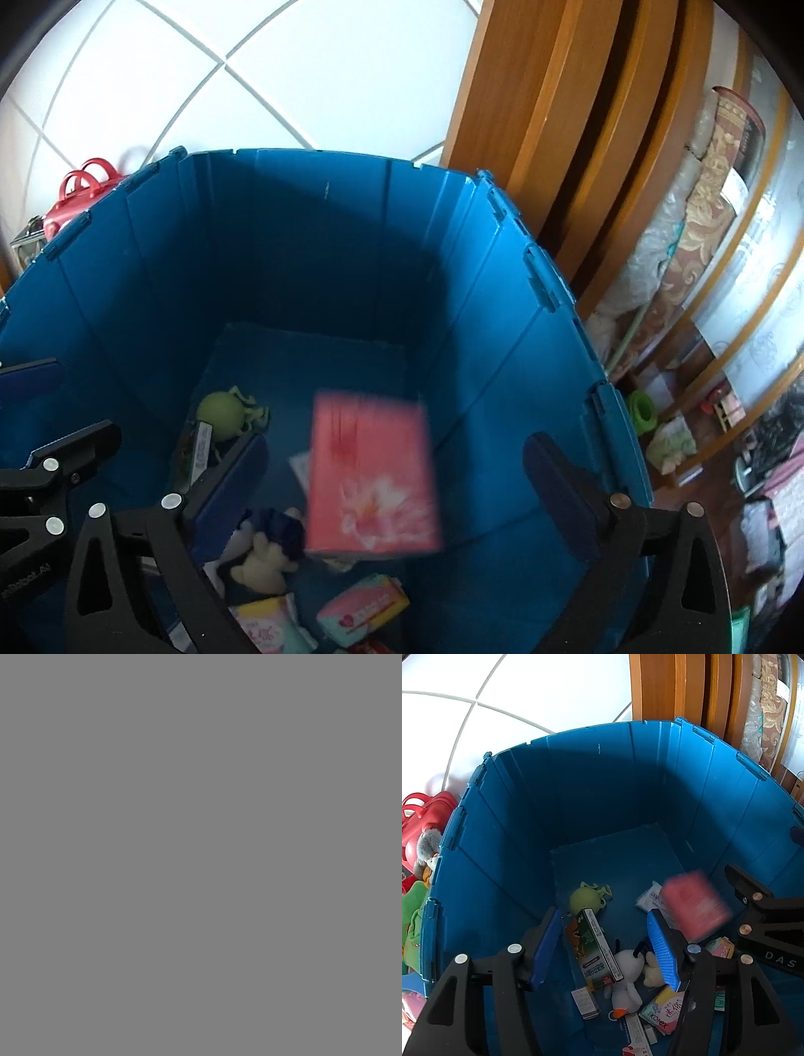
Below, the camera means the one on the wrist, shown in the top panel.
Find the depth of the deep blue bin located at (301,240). 34.4 cm
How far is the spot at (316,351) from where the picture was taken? 43.9 cm
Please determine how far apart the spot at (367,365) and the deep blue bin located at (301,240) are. 19.2 cm
